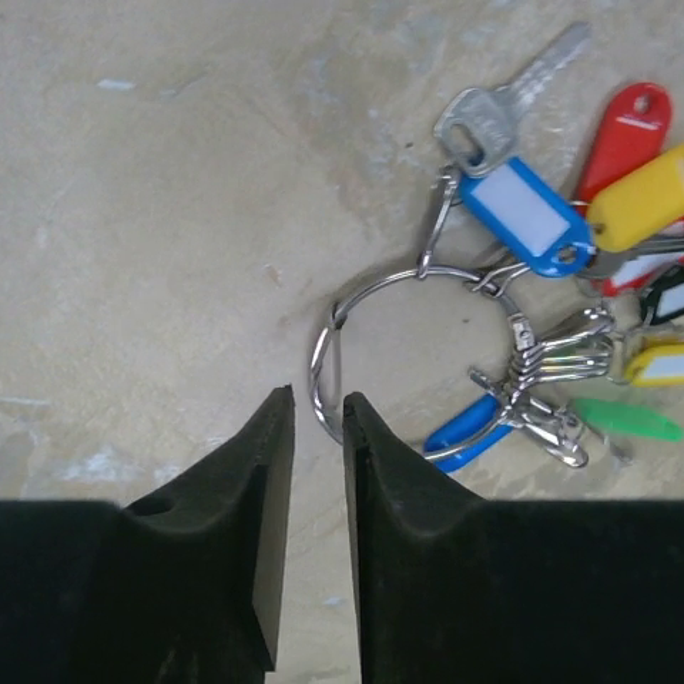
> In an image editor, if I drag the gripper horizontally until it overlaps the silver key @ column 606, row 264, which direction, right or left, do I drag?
Right
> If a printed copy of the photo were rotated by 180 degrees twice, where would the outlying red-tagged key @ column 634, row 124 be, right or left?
Right
